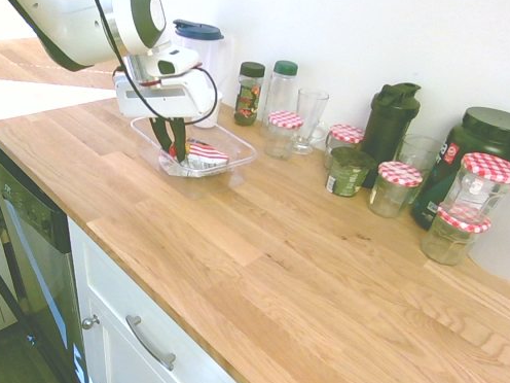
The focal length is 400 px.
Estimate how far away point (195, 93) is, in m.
0.67
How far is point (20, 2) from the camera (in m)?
0.49
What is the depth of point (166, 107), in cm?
72.9
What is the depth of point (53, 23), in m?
0.55
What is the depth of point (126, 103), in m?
0.78
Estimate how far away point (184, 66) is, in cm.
65.1
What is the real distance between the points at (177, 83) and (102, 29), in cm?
16.1
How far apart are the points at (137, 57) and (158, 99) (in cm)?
8.5
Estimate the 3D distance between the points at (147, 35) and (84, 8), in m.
0.09
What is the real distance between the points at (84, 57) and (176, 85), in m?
0.16
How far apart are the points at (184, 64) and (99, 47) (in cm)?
14.1
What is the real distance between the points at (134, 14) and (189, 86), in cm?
15.2
